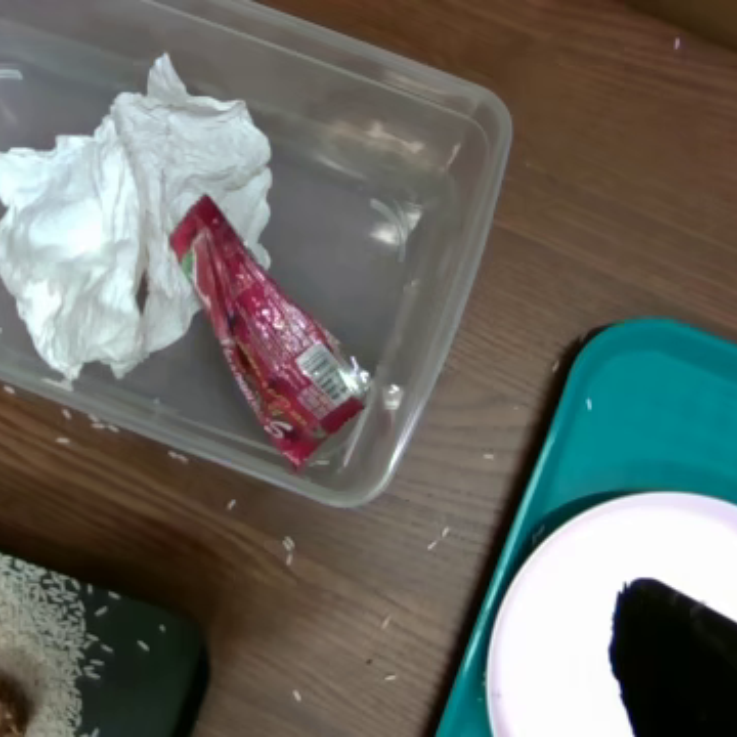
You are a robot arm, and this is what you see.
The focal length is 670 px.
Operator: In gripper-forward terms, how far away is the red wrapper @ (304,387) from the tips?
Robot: 23.4 cm
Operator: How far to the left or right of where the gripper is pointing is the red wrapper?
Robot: 0.2 cm right
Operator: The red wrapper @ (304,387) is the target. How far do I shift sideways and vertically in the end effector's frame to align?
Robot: 0.2 cm right, 8.7 cm down
